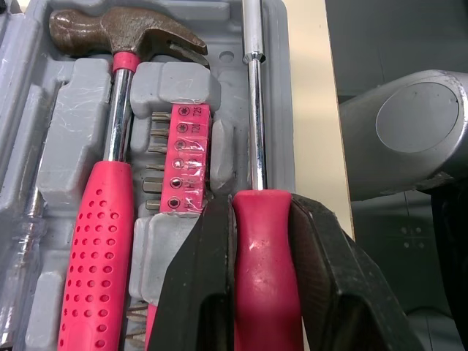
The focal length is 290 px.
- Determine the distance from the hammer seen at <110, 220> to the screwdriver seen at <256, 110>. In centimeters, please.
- ~6.8 centimeters
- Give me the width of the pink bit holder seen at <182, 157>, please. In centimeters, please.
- ~1.6 centimeters
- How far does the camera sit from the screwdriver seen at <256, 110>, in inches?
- ~4.4 inches
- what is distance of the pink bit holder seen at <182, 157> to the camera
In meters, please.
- ~0.112 meters
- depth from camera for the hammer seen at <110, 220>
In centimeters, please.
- ~10.3 centimeters
